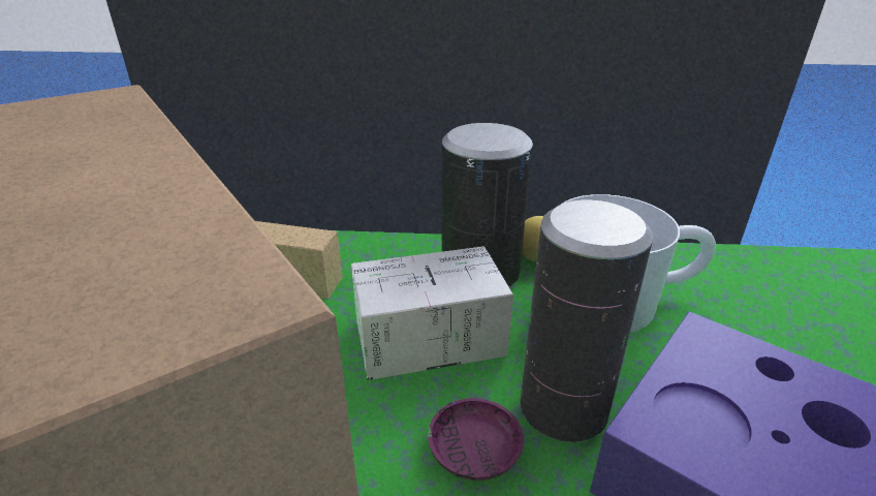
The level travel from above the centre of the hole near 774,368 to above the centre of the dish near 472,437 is 0.164 m.
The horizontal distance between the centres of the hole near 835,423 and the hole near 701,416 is 0.064 m.
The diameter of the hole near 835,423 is 0.029 m.
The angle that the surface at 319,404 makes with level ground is 90°.
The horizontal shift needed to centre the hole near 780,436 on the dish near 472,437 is 0.146 m.
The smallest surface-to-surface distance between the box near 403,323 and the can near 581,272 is 0.029 m.
